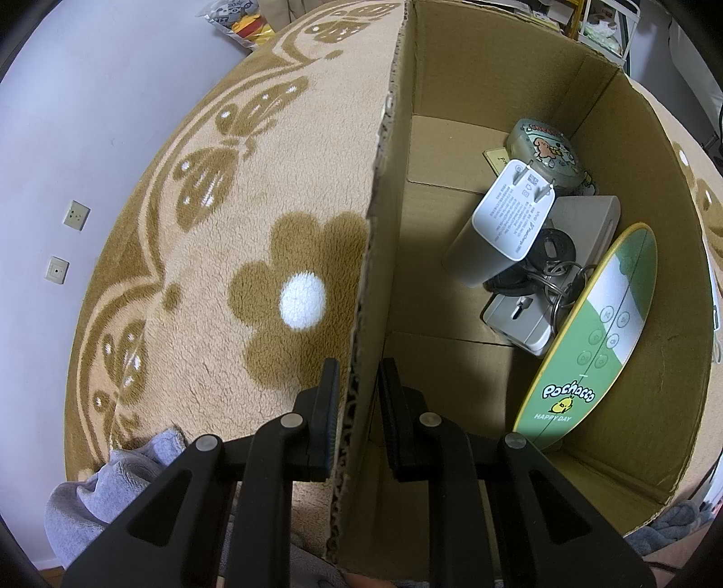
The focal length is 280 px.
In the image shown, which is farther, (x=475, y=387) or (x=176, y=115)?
(x=176, y=115)

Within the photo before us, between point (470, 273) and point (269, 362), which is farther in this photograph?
point (269, 362)

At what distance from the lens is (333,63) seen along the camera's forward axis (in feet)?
0.740

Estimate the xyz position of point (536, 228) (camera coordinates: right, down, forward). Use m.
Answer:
(0.077, -0.029, 0.101)

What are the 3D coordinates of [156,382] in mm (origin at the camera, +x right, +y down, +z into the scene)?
(-164, 71, 175)

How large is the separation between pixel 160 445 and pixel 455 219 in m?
0.277

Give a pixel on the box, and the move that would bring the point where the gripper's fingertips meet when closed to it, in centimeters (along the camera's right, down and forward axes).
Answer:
(488, 73), offset (8.4, -17.8, -0.9)

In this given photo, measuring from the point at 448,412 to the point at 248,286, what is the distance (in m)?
0.150

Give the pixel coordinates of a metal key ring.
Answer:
[558,289]

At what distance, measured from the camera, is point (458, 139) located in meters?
0.176

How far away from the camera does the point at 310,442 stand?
0.071 metres

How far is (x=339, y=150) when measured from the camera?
0.193 meters

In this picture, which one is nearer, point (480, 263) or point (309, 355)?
point (480, 263)

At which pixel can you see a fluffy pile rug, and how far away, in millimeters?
[217, 281], 186 millimeters

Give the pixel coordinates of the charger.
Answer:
[510,217]

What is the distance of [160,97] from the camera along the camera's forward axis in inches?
9.24

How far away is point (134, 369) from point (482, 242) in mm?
272

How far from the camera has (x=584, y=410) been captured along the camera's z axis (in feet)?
0.356

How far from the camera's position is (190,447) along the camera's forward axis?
61 mm

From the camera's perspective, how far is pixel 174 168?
0.776 ft

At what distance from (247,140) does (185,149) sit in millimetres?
99
